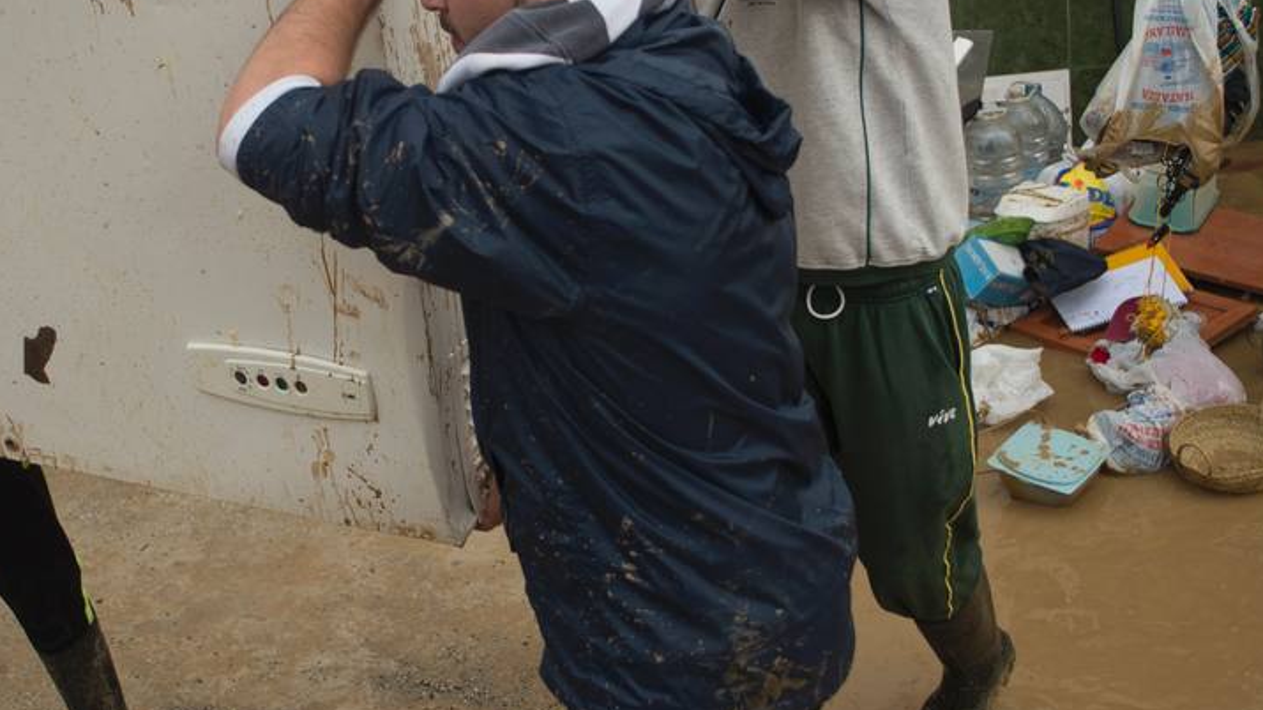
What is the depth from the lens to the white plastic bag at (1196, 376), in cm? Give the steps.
Edges: (1175, 333), (1242, 402)
Physical size across the view ≈ 24.6 cm
Apparent size = √((1242 − 1175)² + (402 − 333)²) = 96 px
Focal length ≈ 1780 px
Depth = focal length × physical size ÷ apparent size = 1780 × 24.6 ÷ 96 = 456.1 cm
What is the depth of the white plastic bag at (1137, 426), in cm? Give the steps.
Edges: (1087, 423), (1174, 423)
Physical size across the view ≈ 21.0 cm
Apparent size = 1174 − 1087 = 87 px
Depth = focal length × physical size ÷ apparent size = 1780 × 21.0 ÷ 87 = 429.7 cm
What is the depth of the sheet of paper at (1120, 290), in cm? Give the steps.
Edges: (1057, 314), (1185, 278)
Physical size across the view ≈ 37.2 cm
Apparent size = √((1185 − 1057)² + (314 − 278)²) = 133 px
Depth = focal length × physical size ÷ apparent size = 1780 × 37.2 ÷ 133 = 497.9 cm
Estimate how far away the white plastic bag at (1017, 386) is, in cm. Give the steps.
Edges: (1000, 342), (1000, 428)
Physical size across the view ≈ 22.3 cm
Apparent size = 428 − 342 = 86 px
Depth = focal length × physical size ÷ apparent size = 1780 × 22.3 ÷ 86 = 461.6 cm
